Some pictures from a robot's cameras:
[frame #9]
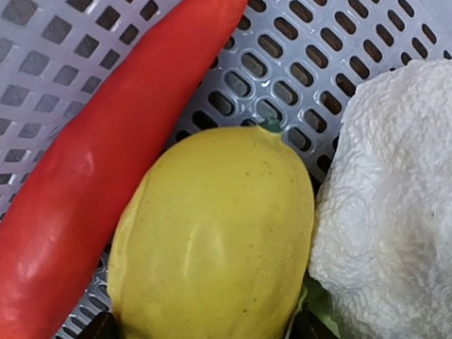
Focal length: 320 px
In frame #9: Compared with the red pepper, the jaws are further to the right in the image.
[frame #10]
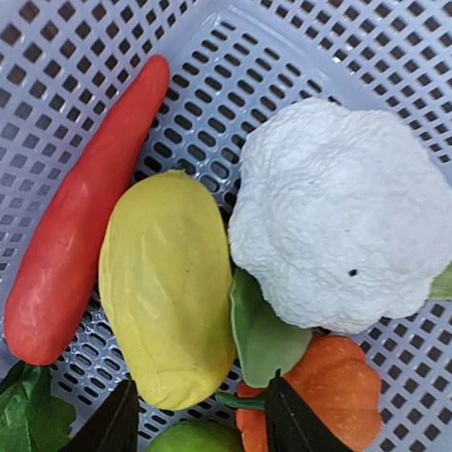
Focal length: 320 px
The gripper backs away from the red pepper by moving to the right.
